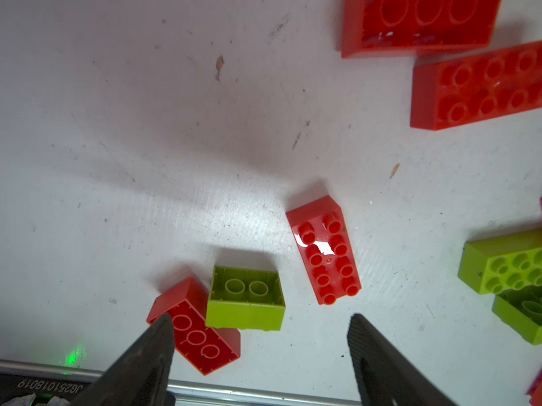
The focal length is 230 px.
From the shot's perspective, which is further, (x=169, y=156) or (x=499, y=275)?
(x=499, y=275)

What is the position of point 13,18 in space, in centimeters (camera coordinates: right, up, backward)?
(-12.1, 8.1, -10.0)

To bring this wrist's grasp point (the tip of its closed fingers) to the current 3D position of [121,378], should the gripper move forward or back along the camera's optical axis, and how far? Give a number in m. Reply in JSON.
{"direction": "back", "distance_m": 0.033}

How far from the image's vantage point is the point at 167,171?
134 millimetres

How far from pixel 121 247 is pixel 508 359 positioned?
0.377m

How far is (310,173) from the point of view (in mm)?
146

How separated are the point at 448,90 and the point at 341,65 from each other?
2.16 inches

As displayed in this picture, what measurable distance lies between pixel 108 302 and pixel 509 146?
296 millimetres

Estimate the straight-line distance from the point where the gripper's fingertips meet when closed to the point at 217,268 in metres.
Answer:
0.075

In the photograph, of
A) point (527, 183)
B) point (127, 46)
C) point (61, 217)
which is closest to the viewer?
point (127, 46)

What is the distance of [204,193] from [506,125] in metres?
0.197

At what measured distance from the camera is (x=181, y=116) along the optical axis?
124 mm

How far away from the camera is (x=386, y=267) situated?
18.2 cm

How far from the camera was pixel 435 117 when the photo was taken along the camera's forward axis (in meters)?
0.124

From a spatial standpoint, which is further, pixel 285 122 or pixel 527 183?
pixel 527 183

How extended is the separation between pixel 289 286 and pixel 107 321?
5.55 inches

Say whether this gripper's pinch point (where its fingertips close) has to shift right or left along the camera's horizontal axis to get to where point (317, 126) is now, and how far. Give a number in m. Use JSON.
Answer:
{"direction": "right", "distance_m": 0.032}

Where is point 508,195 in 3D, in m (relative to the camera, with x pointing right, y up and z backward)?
(0.171, 0.006, -0.171)

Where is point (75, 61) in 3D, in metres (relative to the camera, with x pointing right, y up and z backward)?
(-0.098, 0.066, -0.109)

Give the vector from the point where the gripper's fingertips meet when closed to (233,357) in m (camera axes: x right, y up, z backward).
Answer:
(-0.023, -0.056, -0.073)

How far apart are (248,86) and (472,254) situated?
0.647ft

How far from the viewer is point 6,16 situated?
0.325 ft

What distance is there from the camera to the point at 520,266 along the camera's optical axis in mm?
171

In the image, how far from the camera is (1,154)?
11.9 cm

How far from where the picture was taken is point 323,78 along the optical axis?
0.127 metres

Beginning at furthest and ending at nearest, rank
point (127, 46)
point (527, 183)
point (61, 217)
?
point (527, 183) → point (61, 217) → point (127, 46)

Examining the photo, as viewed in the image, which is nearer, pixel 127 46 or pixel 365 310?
pixel 127 46
